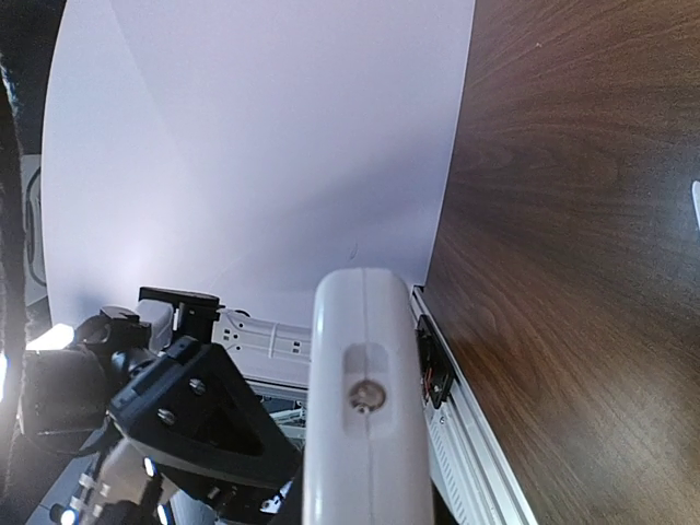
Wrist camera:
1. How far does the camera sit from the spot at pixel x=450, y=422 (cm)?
45.2
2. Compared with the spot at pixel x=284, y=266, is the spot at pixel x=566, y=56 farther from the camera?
no
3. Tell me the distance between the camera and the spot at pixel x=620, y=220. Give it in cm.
21.0
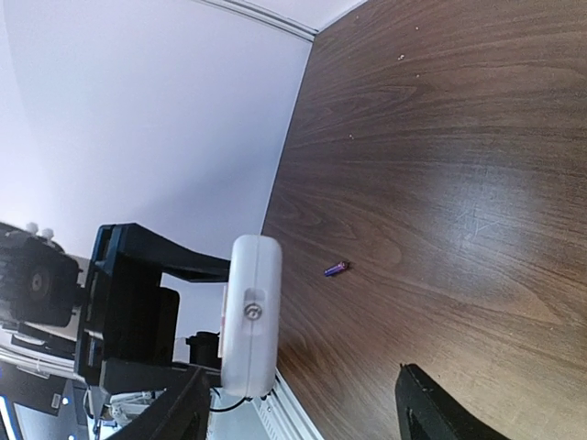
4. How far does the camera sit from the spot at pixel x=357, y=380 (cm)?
32.7
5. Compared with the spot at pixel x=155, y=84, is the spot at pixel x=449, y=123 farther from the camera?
no
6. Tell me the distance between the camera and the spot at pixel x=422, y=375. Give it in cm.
7.9
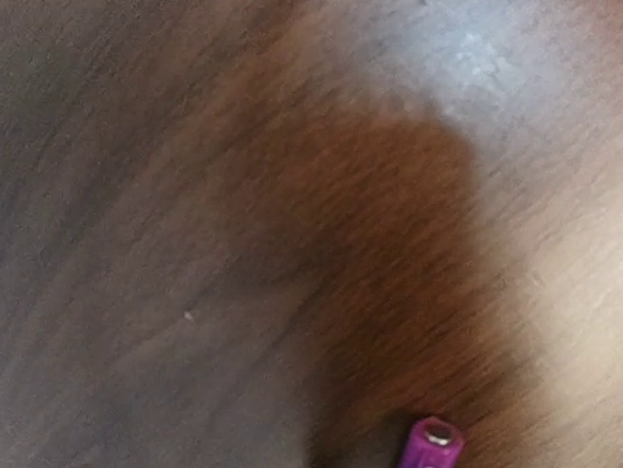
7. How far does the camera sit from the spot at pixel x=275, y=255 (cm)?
8.4
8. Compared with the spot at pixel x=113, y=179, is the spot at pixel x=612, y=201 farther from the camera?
no
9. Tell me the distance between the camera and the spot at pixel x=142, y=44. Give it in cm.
8.1
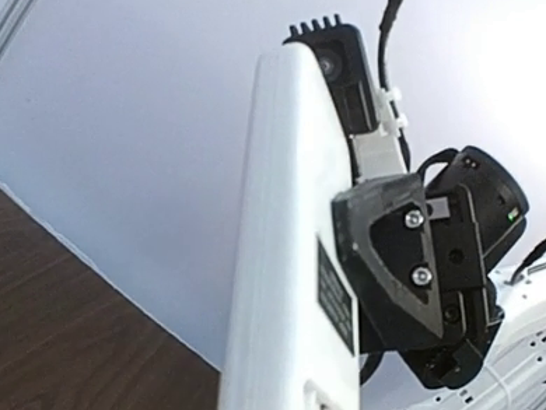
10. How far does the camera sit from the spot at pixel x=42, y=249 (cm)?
54.7
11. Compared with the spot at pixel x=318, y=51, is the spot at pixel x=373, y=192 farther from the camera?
no
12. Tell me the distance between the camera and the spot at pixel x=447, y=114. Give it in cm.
57.5
